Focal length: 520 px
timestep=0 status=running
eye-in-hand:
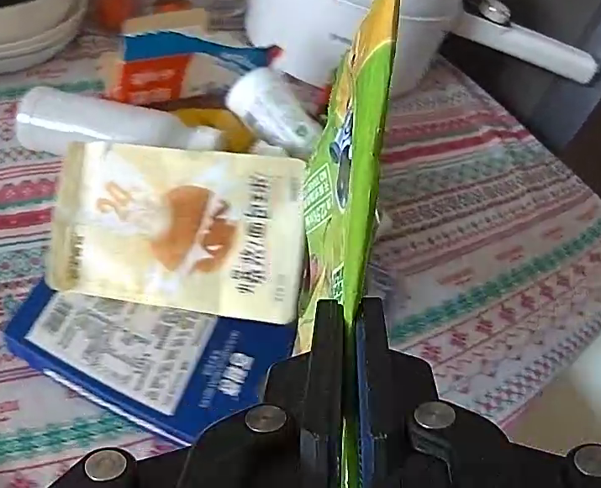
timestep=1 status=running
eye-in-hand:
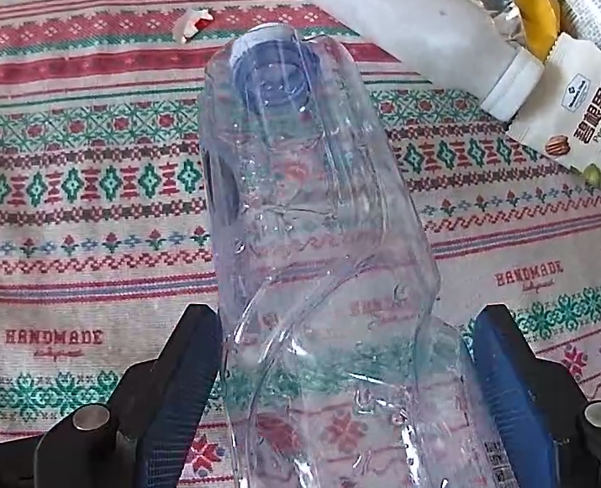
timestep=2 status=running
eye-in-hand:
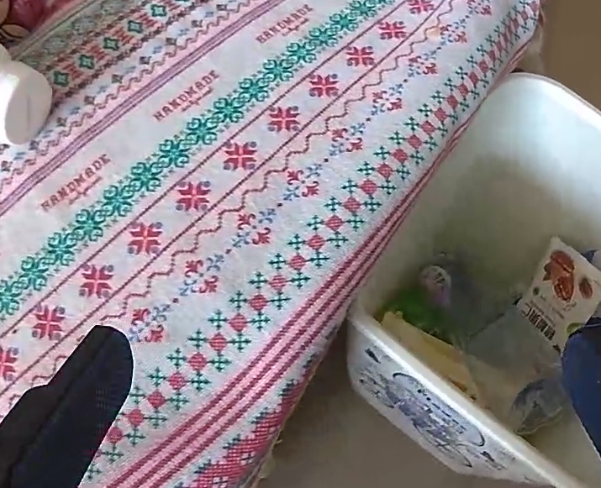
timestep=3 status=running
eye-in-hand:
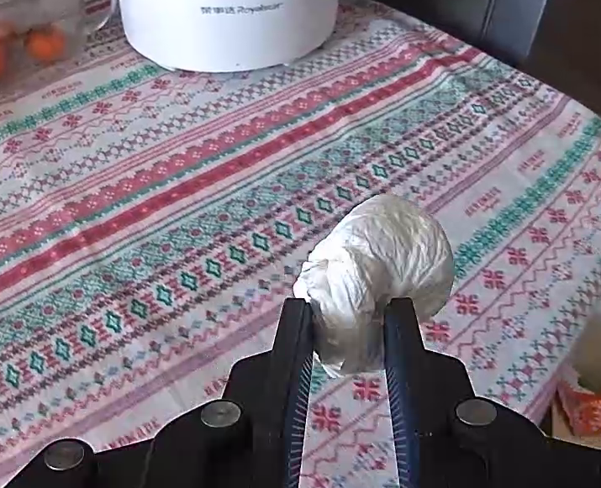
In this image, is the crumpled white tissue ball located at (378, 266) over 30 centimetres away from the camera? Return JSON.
{"result": false}
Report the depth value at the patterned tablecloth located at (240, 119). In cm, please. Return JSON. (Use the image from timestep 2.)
{"result_cm": 23.4}
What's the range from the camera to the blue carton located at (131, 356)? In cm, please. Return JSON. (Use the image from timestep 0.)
{"result_cm": 26.7}
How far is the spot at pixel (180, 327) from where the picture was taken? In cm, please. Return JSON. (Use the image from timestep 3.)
{"result_cm": 28.3}
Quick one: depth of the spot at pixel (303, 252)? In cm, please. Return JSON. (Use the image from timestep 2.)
{"result_cm": 20.4}
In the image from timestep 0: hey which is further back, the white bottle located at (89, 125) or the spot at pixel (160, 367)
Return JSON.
{"result": "white bottle located at (89, 125)"}
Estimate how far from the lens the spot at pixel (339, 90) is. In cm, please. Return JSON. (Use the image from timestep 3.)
{"result_cm": 42.2}
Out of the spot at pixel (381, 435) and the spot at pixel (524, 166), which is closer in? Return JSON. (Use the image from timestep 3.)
{"result": "spot at pixel (381, 435)"}
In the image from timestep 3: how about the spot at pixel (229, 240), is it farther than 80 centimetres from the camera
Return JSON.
{"result": false}
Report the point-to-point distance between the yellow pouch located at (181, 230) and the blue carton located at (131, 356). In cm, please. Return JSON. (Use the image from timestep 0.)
{"result_cm": 7.5}
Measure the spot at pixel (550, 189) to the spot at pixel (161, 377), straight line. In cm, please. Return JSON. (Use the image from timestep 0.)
{"result_cm": 43.5}
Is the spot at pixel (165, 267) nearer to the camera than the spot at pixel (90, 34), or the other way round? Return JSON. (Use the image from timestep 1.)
{"result": "spot at pixel (165, 267)"}
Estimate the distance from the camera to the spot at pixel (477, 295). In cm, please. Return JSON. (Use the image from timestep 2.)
{"result_cm": 43.3}
